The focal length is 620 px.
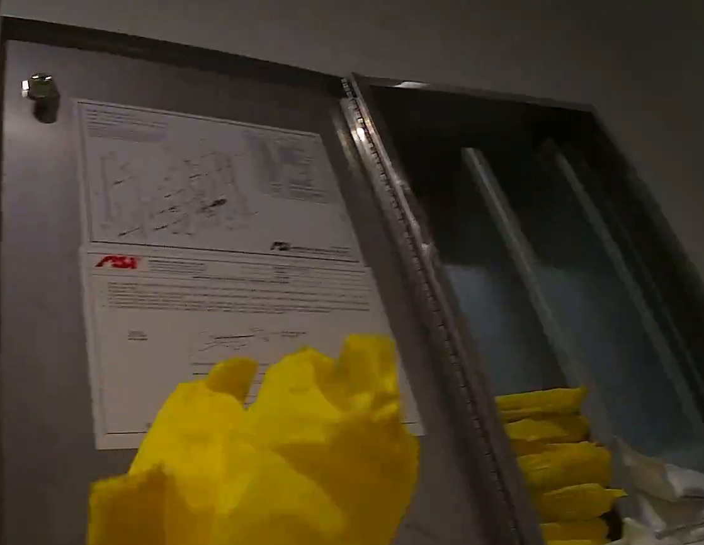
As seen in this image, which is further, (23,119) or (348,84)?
(348,84)

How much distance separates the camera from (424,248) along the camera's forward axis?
1.580 feet

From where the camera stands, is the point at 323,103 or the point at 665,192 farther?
the point at 665,192

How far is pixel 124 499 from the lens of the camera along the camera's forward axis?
0.084m

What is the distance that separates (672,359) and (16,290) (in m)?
0.531

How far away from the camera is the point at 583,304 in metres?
0.635

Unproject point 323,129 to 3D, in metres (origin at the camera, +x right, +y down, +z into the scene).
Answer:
(-0.022, -0.122, 0.550)

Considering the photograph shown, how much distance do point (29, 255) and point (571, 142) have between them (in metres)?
0.576

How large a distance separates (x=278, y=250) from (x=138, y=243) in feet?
0.327

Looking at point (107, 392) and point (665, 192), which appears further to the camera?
point (665, 192)

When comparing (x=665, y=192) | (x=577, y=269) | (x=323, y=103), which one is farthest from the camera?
(x=665, y=192)

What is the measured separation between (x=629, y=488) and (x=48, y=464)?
0.392 metres

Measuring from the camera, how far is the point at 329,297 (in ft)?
1.412

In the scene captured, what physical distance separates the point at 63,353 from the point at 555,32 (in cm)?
88.8

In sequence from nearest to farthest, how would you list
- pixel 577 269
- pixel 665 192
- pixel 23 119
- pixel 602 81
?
pixel 23 119
pixel 577 269
pixel 665 192
pixel 602 81

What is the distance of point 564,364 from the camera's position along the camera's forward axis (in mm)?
503

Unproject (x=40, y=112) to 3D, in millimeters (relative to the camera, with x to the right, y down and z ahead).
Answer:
(-211, -119, 411)

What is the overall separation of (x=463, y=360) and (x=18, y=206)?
30.9 cm

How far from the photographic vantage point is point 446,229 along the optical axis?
668 mm

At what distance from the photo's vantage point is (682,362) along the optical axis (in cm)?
56.3

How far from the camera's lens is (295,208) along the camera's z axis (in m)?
0.471

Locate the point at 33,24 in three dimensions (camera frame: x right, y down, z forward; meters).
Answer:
(-0.236, -0.200, 0.453)

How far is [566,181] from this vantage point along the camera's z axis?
26.48 inches
